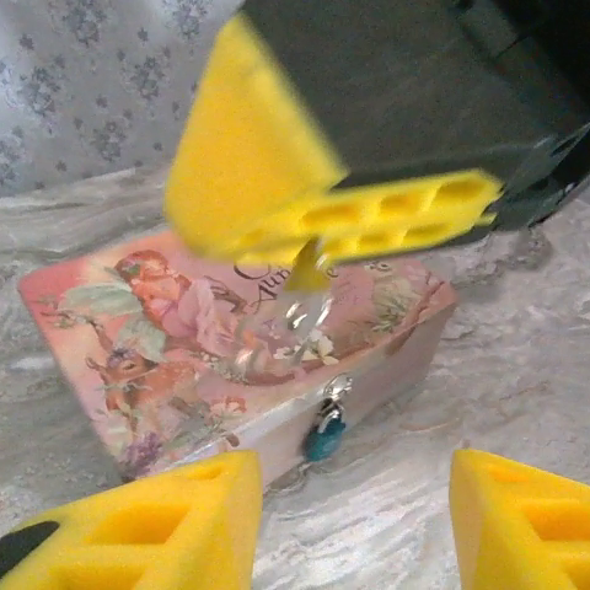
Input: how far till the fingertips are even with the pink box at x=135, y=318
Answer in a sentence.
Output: The approach-axis offset between the TCP and the pink box is 18.4 centimetres.
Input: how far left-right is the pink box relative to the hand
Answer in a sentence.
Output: The side offset from the fingertips to the pink box works out to 13.1 centimetres left.
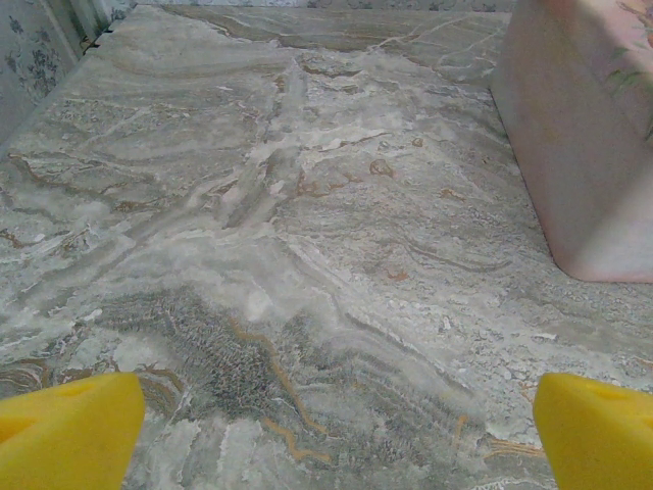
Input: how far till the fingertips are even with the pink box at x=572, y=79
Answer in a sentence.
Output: The approach-axis offset between the TCP and the pink box is 12.2 centimetres.
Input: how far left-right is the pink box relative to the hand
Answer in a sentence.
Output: The side offset from the fingertips to the pink box works out to 10.4 centimetres right.
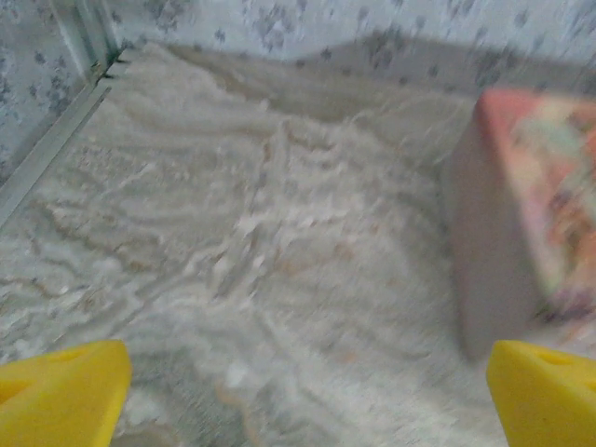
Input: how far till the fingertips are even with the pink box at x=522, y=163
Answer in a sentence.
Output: The approach-axis offset between the TCP and the pink box is 13.7 centimetres.
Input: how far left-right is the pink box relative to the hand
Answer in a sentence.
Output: The side offset from the fingertips to the pink box works out to 12.5 centimetres right.
